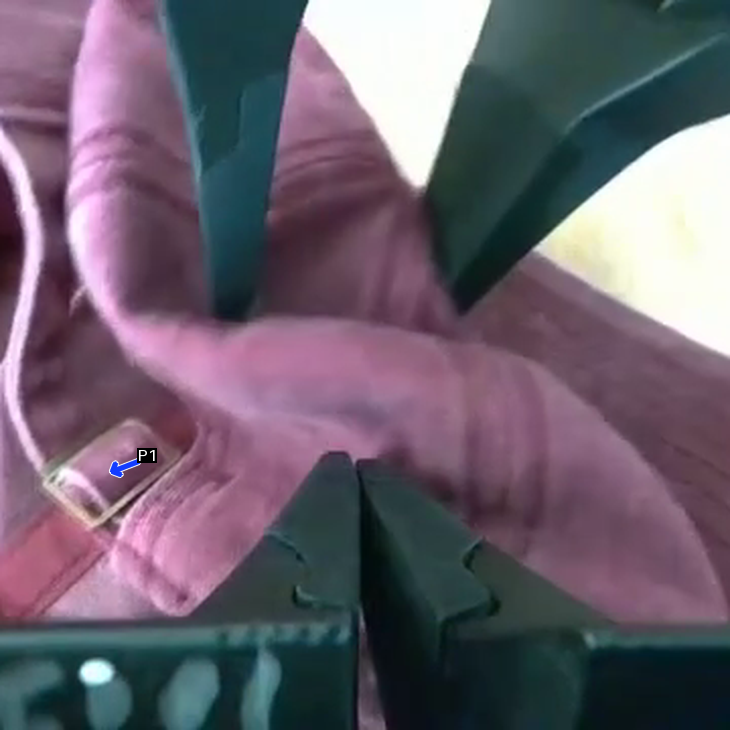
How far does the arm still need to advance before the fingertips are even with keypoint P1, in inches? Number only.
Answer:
0.6
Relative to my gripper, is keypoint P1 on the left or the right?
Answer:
left
